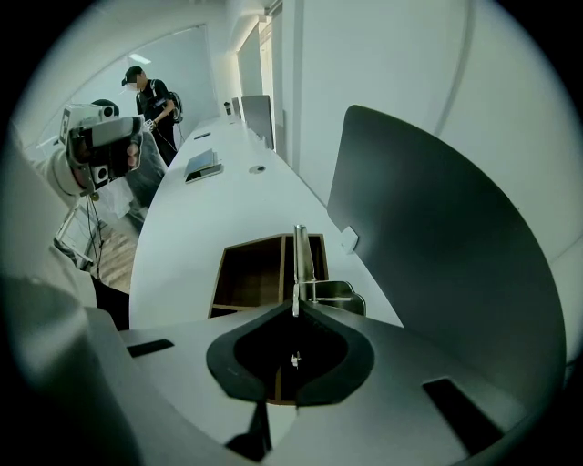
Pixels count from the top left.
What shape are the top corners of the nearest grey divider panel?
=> Rounded
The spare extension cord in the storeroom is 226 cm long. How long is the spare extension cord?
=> 226 cm
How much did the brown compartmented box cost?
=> I can't tell its price from the photo.
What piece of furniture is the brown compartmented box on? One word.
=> Table
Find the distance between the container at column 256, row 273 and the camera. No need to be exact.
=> 27 cm
